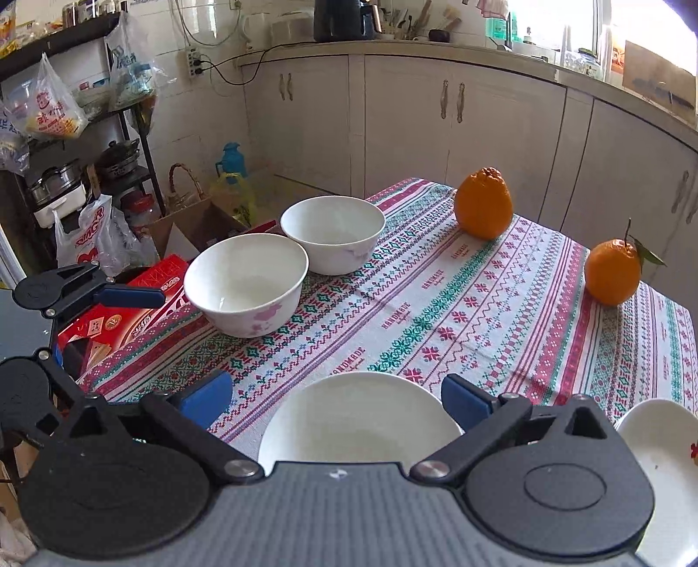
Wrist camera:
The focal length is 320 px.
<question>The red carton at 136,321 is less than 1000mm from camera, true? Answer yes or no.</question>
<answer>yes</answer>
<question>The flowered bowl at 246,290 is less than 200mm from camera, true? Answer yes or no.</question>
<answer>no</answer>
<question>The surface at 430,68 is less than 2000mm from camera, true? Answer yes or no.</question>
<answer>yes</answer>
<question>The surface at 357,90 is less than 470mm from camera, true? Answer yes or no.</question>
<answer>no</answer>
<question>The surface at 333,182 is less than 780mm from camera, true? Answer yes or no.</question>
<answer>no</answer>
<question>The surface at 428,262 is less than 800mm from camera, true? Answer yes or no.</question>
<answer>yes</answer>
